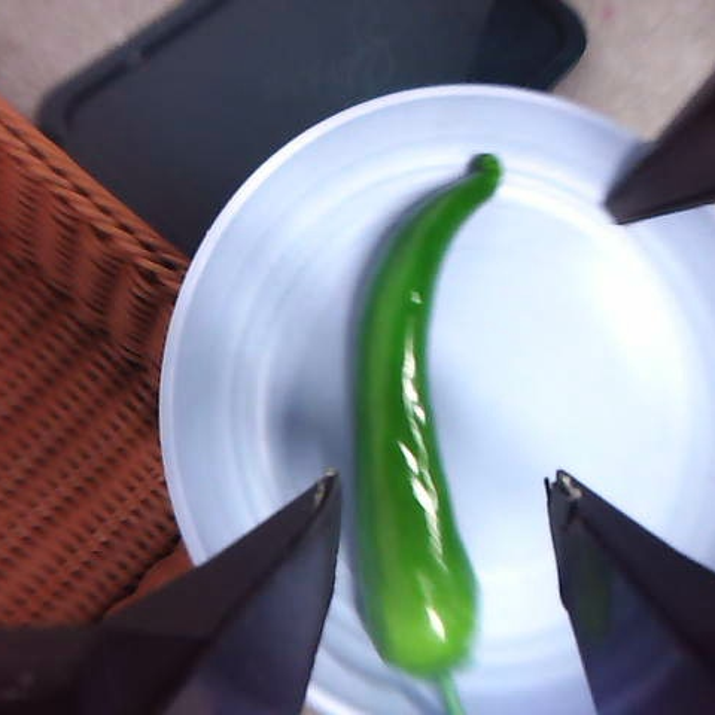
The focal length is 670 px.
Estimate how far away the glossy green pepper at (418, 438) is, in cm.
20.8
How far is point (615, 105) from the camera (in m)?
0.40
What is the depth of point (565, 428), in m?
0.24
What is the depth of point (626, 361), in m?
0.25
